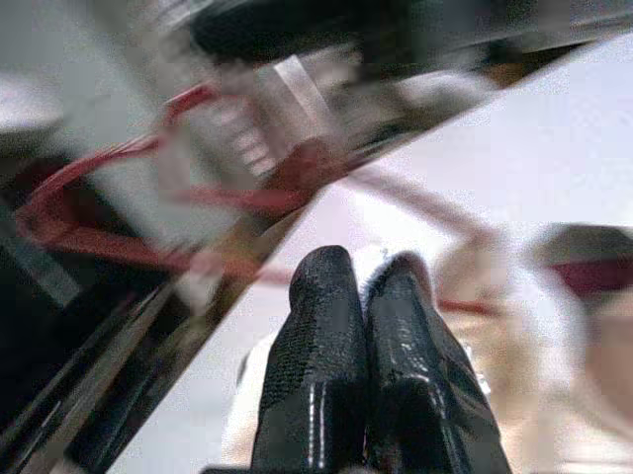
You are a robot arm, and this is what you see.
Q1. distance camera the spot at (x=453, y=346)
(Unit: inches) Round it. Reply in plain English.
A1. I'd say 3 inches.

Q2. Depth of the spot at (x=263, y=423) from the viewer? (Unit: inches) Round it. Reply in plain English.
A2. The spot at (x=263, y=423) sits about 2 inches away.

Q3. I want to know how far the spot at (x=263, y=423) is from the spot at (x=308, y=280). (Unit: inches) Round it. Reply in plain English.
A3. It's about 1 inch.

Q4. the depth at the spot at (x=394, y=333)? (Unit: inches) Round it. Reply in plain English.
A4. Depth: 3 inches.

Q5. Guess how far the spot at (x=308, y=280) is from the lens. (Unit: inches) Round it. Reply in plain English.
A5. Roughly 3 inches.

